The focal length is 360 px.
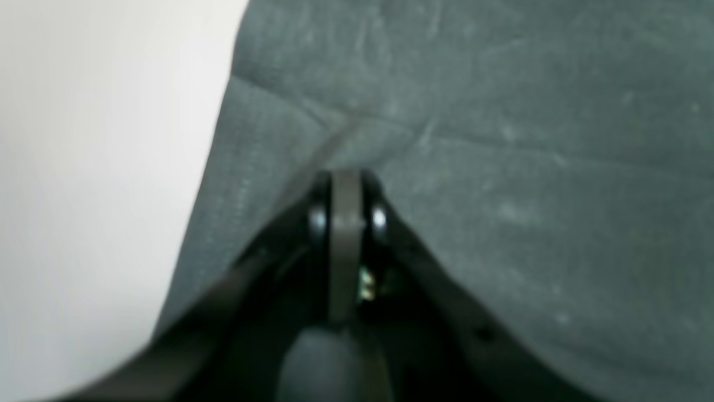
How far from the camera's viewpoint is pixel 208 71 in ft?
0.45

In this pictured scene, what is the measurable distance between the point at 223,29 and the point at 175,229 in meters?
0.08

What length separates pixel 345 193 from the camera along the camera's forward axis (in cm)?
10.2

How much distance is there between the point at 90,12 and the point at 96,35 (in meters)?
0.01

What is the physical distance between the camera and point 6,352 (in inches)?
4.71

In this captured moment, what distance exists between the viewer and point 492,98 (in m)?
0.16

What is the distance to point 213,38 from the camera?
0.14 meters

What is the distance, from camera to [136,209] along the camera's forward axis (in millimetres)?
127

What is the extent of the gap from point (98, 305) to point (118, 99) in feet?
0.25

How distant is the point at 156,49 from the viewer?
0.14 metres

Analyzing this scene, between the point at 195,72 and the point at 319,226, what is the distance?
0.278 ft

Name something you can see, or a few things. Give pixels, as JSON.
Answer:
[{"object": "t-shirt", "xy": [537, 173]}]

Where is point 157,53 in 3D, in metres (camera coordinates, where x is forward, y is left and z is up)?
(0.137, 0.077, 0.057)

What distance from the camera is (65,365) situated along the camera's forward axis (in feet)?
0.39

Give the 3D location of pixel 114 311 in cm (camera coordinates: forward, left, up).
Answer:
(12.0, 8.5, -3.9)
